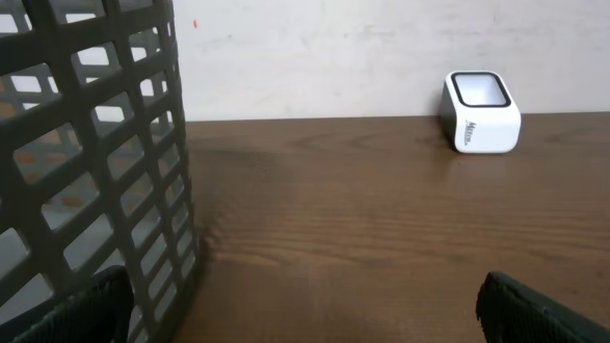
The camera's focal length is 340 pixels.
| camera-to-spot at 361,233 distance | 13.7in |
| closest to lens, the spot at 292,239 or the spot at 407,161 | The spot at 292,239 |
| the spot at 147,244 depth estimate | 7.9in |
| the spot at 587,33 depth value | 20.4in |
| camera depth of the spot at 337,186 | 16.7in |
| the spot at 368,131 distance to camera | 21.7in |
